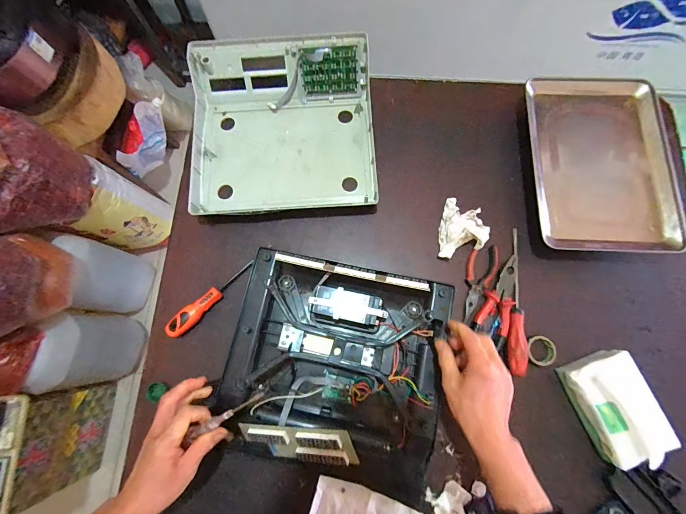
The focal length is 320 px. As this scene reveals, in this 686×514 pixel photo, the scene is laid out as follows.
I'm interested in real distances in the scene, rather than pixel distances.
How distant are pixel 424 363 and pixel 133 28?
2.06 m

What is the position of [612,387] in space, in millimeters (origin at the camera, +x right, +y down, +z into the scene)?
(400, 193, 482)

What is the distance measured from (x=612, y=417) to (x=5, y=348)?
1253 millimetres

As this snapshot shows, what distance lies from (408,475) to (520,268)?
0.39 meters

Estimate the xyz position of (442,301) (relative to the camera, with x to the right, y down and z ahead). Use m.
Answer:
(0.161, 0.072, 0.527)

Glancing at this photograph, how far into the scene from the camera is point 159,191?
1.49m

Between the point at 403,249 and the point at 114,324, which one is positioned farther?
the point at 114,324

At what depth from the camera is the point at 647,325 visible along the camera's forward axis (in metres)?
0.55

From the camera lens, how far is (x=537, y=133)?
1.993 ft

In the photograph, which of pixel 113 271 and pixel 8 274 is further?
pixel 113 271

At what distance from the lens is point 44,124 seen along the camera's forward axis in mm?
940

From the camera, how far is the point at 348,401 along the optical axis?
0.50 m

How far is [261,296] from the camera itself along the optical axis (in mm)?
536

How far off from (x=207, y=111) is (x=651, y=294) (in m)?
0.89

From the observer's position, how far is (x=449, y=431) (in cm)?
51.8

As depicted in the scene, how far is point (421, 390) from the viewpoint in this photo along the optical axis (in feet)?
1.63

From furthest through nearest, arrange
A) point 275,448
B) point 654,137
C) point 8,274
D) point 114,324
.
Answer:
point 114,324 → point 8,274 → point 654,137 → point 275,448

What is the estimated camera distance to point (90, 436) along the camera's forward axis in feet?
3.70

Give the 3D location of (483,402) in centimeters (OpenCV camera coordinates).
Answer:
(17.1, 17.7, 39.5)

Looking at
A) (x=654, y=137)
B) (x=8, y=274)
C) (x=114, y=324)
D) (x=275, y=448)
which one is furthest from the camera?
(x=114, y=324)

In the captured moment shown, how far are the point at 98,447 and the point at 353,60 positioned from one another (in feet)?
4.87

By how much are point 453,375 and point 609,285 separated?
1.161 ft

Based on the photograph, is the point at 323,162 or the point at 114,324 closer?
the point at 323,162
